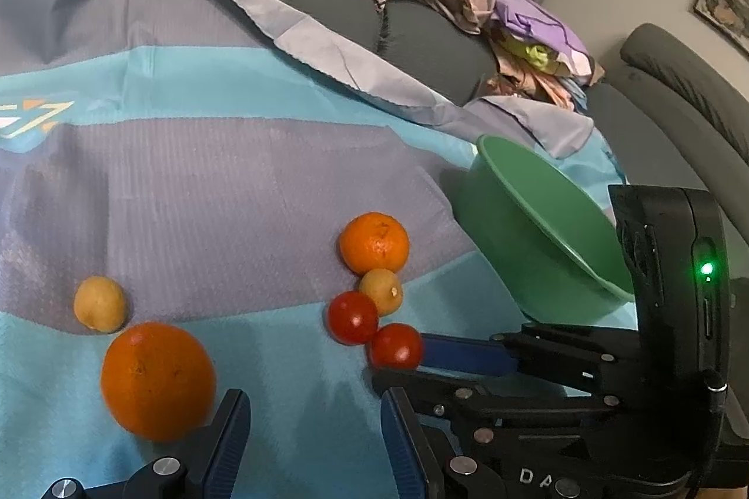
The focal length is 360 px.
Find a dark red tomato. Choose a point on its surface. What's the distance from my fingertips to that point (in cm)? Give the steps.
Where the fingertips would meet: pixel (320, 397), depth ≈ 13.1 cm
Dark red tomato: pixel (350, 315), depth ≈ 18.0 cm
Ahead = object depth − fingertip depth = 18.0 − 13.1 = 4.9 cm
Right of the fingertips ≈ 1.5 cm
Down from the fingertips ≈ -2.8 cm
Straight-line distance = √(ahead² + right² + down²) = √(4.9² + 1.5² + (-2.8)²) = 5.8 cm
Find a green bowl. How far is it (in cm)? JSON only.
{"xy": [549, 241], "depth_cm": 20.1}
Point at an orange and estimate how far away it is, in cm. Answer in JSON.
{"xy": [157, 374], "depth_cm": 11.2}
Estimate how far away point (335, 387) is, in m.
0.174
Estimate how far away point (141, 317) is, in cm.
16.3
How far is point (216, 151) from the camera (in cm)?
23.7
